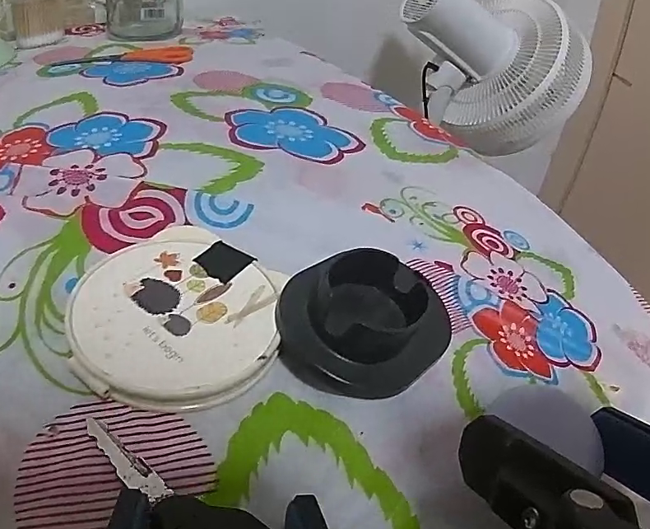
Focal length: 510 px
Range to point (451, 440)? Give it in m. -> 0.150 m.
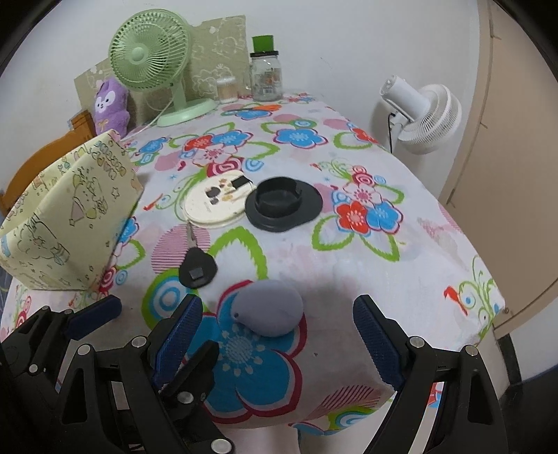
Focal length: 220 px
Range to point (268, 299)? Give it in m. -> 0.131 m.
